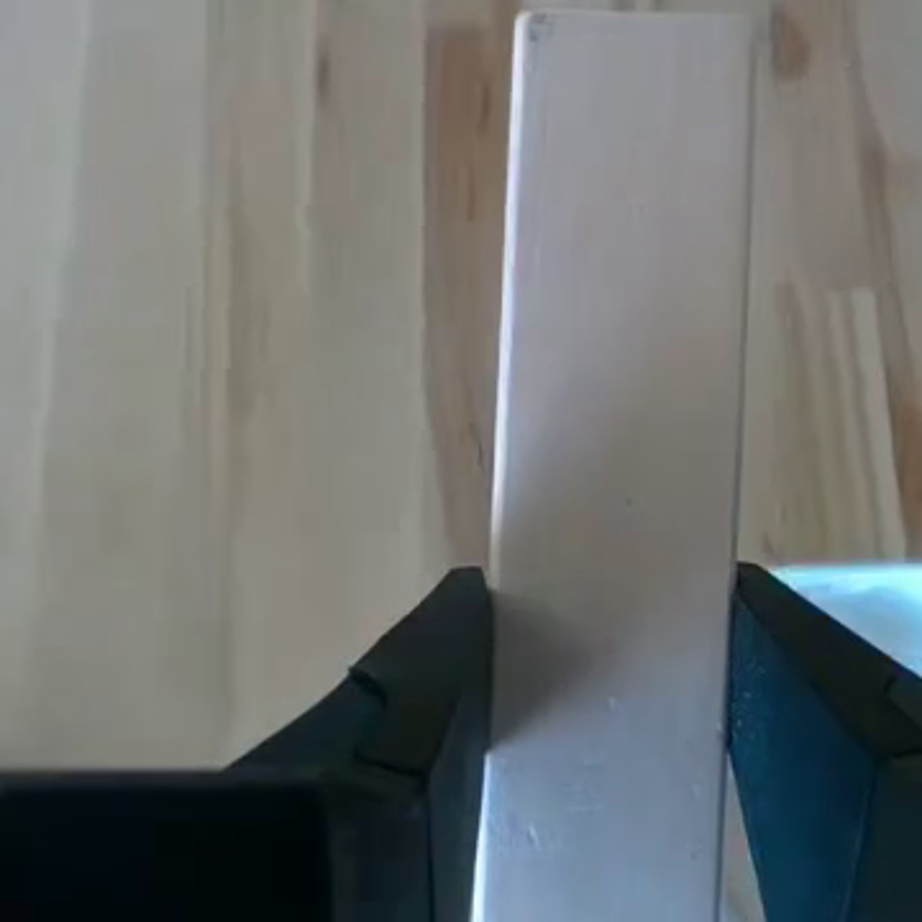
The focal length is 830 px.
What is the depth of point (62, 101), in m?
0.325
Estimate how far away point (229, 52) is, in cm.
33.3
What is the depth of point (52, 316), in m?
0.306
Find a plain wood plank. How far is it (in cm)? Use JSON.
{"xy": [628, 242], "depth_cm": 9.6}
